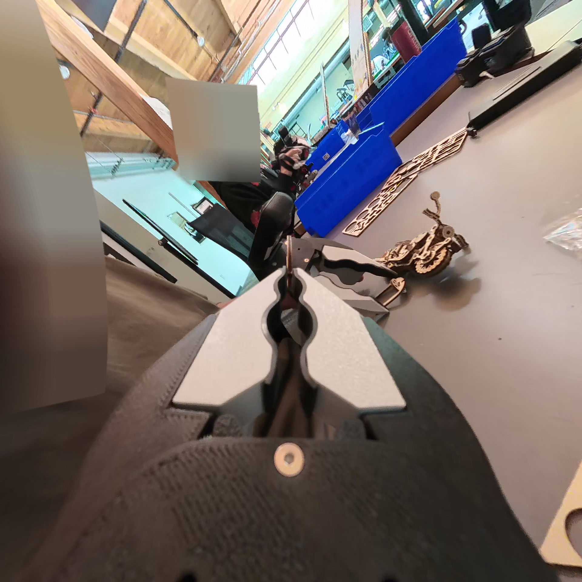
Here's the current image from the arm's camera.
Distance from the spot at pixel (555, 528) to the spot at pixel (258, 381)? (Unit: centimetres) Around 16.0 centimetres.
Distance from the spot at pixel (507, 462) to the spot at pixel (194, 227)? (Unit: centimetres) Around 142.8 centimetres.
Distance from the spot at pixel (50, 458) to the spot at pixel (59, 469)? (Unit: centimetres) Around 1.0 centimetres.
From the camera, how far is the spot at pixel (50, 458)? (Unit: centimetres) Around 17.4 centimetres.
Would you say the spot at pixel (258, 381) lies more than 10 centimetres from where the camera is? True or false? False.
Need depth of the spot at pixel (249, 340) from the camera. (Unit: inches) Around 3.3 inches.
